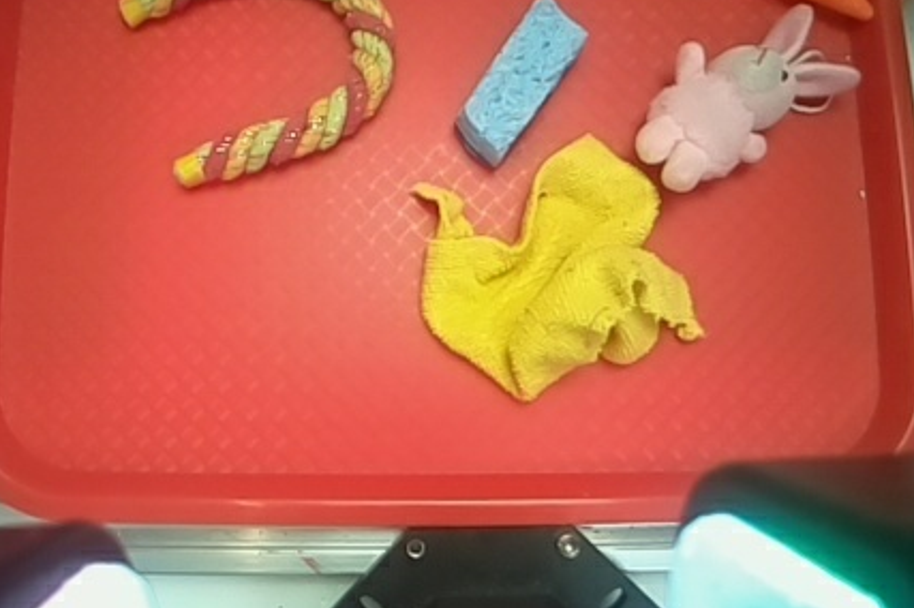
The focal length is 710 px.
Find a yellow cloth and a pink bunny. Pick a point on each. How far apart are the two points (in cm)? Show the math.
Yellow cloth: pixel (561, 275), depth ~ 25.4 cm
Pink bunny: pixel (730, 108), depth ~ 26.9 cm
Difference across the image ~ 9.5 cm
Depth difference = 26.9 - 25.4 = 1.5 cm
Distance = sqrt(difference across the image**2 + depth difference**2) = sqrt(9.5**2 + 1.5**2) = 9.6 cm
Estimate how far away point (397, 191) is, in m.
0.295
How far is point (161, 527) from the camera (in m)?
0.286
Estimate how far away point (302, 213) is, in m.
0.294
